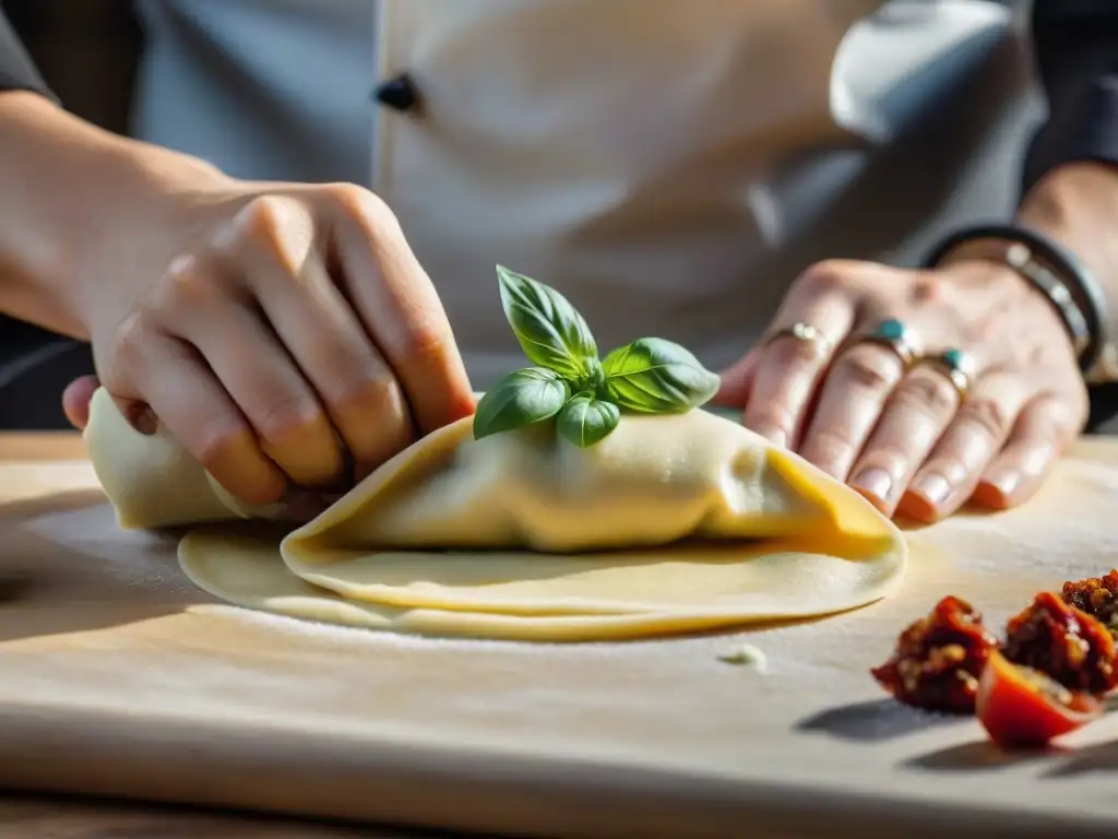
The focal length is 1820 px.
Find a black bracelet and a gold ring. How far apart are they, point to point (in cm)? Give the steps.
Black bracelet: at (1057, 264), depth ≈ 63.8 cm
Gold ring: at (803, 334), depth ≈ 57.4 cm
Difference in the image plane ≈ 10.2 cm
Depth difference = 63.8 − 57.4 = 6.4 cm
Total distance = √(difference in the image plane² + depth difference²) = √(10.2² + 6.4²) = 12.0 cm
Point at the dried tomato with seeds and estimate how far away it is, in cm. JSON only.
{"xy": [939, 659], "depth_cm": 38.7}
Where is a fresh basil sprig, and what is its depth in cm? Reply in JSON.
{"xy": [581, 373], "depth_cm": 48.1}
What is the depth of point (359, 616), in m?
0.44
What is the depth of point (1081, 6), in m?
0.75
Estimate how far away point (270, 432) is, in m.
0.47
